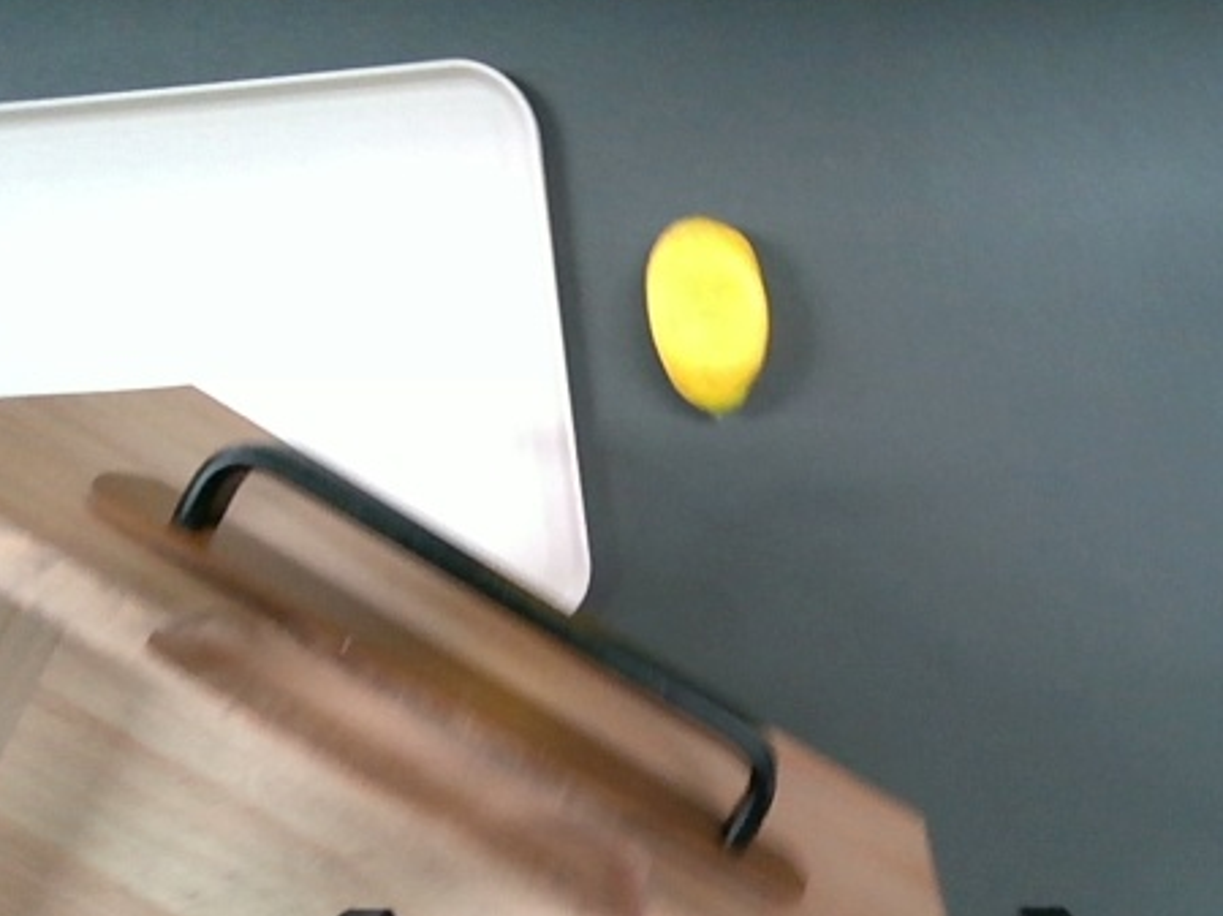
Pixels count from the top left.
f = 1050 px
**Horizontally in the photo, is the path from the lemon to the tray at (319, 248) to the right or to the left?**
Left.

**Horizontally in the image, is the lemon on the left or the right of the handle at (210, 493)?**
Right.

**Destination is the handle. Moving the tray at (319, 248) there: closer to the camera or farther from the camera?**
Closer.

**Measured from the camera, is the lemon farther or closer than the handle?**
Farther.

